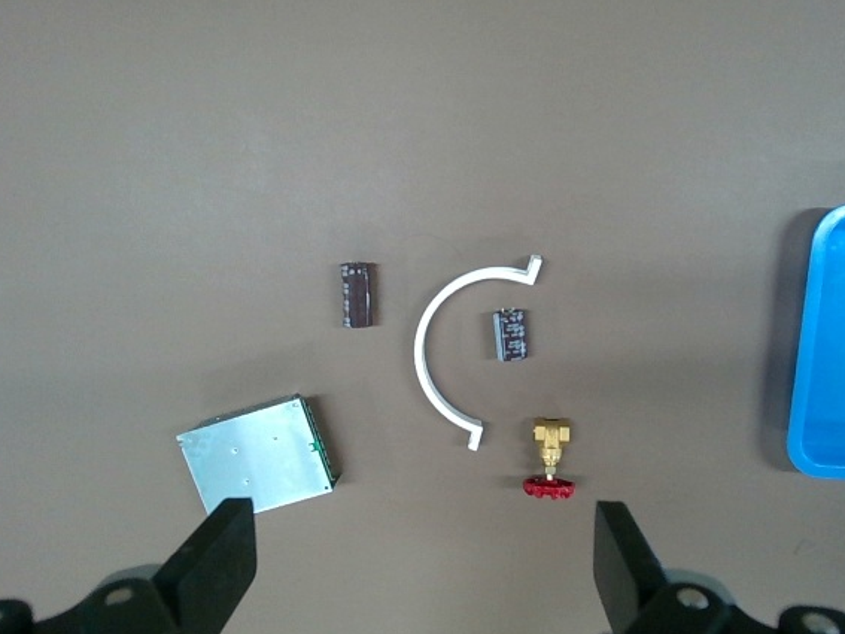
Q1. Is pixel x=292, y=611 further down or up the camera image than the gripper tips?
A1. down

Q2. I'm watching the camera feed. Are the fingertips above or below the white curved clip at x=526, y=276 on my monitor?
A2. below

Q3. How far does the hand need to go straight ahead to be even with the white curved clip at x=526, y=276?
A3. 0.385 metres

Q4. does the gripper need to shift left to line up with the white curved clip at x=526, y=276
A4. no

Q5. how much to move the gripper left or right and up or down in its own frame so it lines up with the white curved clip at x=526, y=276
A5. right by 0.071 metres and up by 0.063 metres

